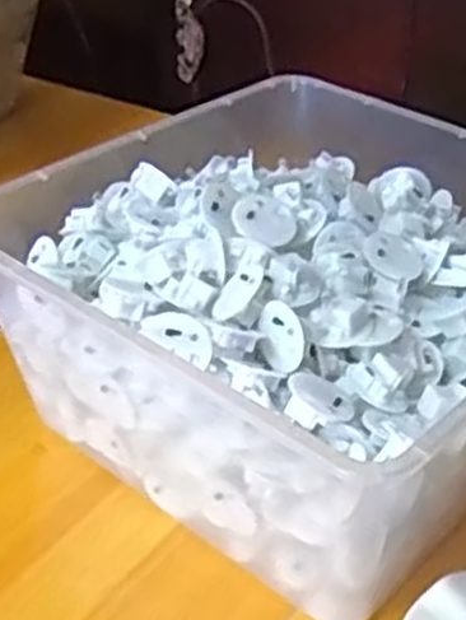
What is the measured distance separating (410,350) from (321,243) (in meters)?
0.071

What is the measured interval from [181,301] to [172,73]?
1.996 feet

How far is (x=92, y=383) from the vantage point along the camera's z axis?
0.480 metres

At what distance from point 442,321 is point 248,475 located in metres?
0.127

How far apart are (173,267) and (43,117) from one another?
575mm

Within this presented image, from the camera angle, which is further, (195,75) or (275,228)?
(195,75)

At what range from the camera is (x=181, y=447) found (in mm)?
450

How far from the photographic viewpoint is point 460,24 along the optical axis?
798mm

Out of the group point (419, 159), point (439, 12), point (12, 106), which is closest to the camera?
point (419, 159)

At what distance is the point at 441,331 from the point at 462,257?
0.043m

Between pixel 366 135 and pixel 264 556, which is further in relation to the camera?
pixel 366 135

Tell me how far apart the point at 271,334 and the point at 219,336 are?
0.027m

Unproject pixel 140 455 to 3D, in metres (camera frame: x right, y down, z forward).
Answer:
(-0.048, 0.076, 0.492)

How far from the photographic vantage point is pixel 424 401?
42.1 cm

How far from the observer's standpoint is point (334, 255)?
1.529 ft

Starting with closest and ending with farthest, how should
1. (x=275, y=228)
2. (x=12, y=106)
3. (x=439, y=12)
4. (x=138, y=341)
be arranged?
(x=138, y=341) → (x=275, y=228) → (x=439, y=12) → (x=12, y=106)

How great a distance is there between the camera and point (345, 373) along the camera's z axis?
0.439m

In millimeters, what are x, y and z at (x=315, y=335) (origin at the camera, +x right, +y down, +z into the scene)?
(39, 12, 438)

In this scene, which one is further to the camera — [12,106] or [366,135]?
[12,106]

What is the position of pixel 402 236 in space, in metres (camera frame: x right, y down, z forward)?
(0.092, -0.040, 0.498)

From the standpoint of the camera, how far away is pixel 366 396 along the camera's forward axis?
42.2cm

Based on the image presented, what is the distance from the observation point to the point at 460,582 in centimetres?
44.8

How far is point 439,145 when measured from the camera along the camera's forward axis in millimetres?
610
